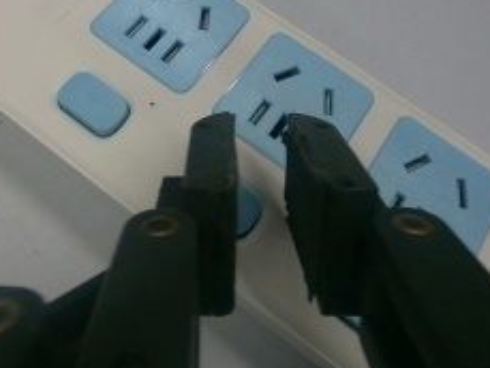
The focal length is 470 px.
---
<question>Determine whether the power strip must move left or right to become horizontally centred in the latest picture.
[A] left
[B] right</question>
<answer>[B]</answer>
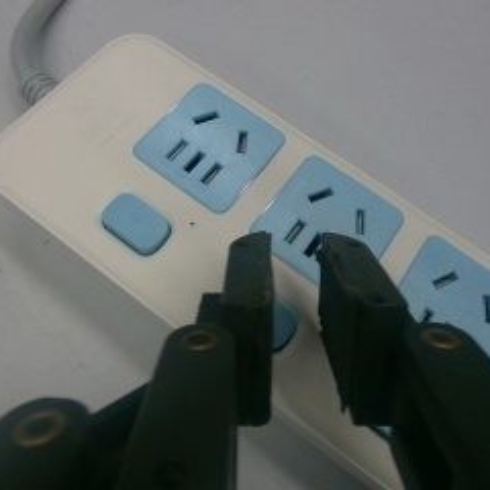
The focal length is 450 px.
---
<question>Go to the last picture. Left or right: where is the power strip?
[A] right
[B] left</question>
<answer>[B]</answer>
